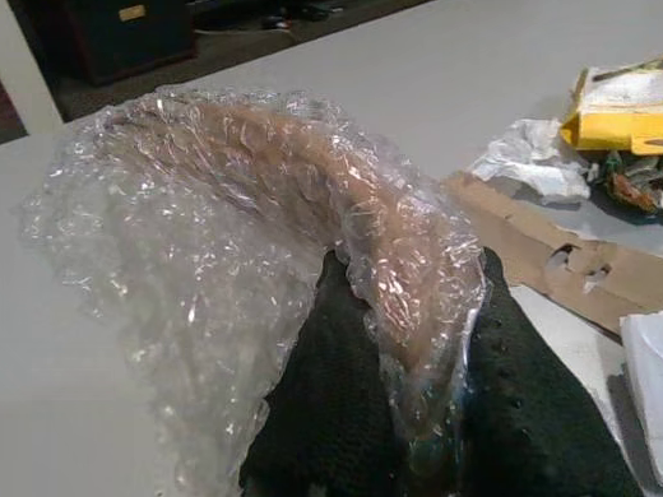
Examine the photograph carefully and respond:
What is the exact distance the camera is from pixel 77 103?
39.66 inches

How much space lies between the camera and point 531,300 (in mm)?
262

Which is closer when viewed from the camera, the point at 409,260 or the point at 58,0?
the point at 409,260

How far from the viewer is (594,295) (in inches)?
9.96

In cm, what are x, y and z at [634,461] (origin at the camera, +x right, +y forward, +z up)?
(11.2, 18.7, -7.9)

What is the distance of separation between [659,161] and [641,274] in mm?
82

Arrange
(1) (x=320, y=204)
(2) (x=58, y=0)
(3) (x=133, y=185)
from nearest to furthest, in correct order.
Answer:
(1) (x=320, y=204)
(3) (x=133, y=185)
(2) (x=58, y=0)

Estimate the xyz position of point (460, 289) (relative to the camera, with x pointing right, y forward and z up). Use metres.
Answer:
(0.017, 0.068, -0.005)

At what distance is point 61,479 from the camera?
22.0 centimetres

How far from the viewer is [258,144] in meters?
0.101

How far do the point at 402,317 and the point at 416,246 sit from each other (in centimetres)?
1.2

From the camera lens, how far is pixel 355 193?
0.081 metres

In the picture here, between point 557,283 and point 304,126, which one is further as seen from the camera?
point 557,283

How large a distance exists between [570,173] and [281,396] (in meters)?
0.310

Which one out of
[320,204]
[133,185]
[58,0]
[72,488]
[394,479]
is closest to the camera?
[394,479]

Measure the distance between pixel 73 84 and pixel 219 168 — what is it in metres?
1.108

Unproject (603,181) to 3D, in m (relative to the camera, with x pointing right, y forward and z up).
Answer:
(0.168, 0.311, 0.041)

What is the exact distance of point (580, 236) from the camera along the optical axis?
300 millimetres

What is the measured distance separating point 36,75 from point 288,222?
100.7 cm

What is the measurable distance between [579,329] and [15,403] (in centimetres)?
27.0

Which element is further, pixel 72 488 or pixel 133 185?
pixel 72 488

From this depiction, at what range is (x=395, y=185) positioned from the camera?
0.272 feet

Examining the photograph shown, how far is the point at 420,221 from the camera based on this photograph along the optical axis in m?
0.077
